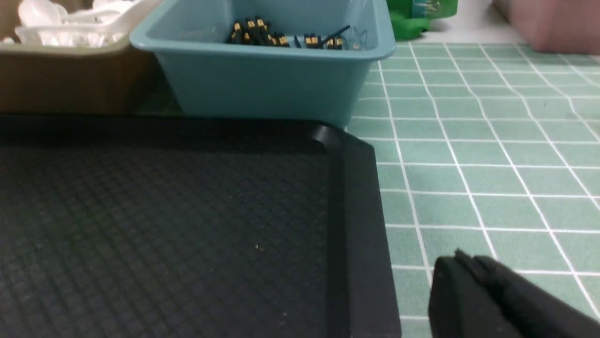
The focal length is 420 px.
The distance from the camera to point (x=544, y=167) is 0.377 metres.
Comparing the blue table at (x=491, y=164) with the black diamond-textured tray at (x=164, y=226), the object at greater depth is the blue table.
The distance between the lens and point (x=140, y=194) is 0.342 metres.
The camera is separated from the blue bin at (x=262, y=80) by 0.377 metres.
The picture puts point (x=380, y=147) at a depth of 0.402 metres.
